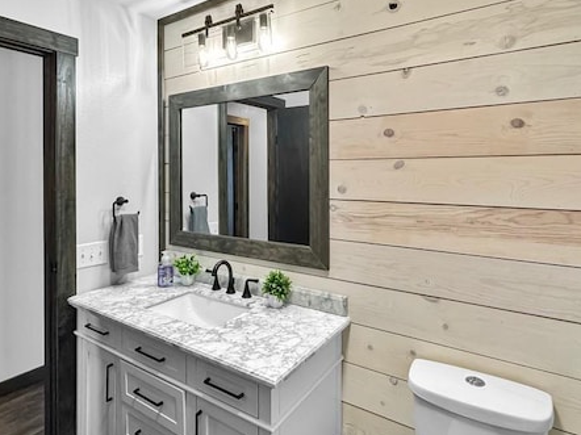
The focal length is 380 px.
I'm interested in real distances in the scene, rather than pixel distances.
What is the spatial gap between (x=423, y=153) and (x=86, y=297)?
1744 millimetres

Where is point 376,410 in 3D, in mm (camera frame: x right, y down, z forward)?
(354, 791, 1593)

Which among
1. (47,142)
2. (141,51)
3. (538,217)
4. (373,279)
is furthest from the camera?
(141,51)

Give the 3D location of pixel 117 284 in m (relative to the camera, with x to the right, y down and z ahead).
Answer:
(-0.98, 0.37, 2.16)

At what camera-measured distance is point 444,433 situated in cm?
126

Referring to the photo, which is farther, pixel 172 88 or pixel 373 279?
pixel 172 88

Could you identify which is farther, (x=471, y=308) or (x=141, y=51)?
(x=141, y=51)

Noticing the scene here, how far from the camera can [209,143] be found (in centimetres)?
211

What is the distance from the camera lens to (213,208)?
6.98 feet

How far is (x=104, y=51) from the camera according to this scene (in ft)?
6.68

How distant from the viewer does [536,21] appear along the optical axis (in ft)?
3.93

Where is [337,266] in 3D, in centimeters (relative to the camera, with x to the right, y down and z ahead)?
(21, 21, 167)

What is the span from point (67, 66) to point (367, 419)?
2176 mm

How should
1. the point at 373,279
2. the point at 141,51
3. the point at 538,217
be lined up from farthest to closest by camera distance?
the point at 141,51 → the point at 373,279 → the point at 538,217

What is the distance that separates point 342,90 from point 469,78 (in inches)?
19.9

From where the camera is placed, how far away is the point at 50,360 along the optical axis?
1.91 meters

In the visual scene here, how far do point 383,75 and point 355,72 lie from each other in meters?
0.13

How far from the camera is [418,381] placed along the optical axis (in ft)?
4.29

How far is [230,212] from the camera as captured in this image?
205cm

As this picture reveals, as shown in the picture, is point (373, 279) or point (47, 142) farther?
point (47, 142)

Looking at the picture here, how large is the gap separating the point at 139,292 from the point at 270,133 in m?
1.08

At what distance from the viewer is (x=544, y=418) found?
3.67 feet

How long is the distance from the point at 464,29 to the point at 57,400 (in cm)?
244
